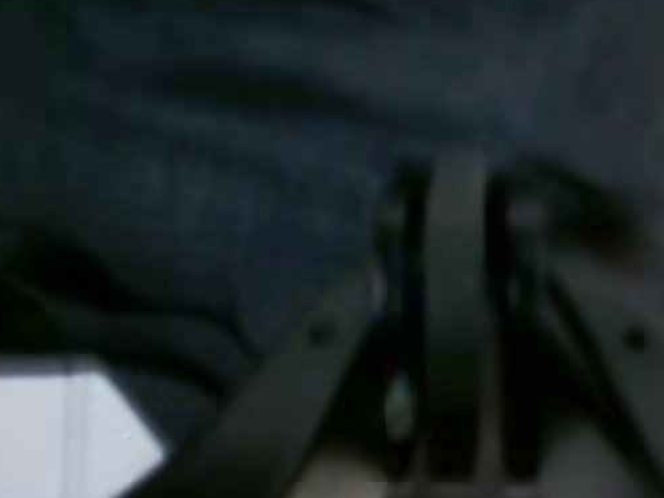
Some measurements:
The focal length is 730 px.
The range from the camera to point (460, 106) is 0.158 m.
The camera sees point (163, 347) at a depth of 0.170 m.
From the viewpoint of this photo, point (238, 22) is 0.166 m away.
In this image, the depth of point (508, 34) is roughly 0.157 m.
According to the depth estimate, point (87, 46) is 0.173 m from the camera.
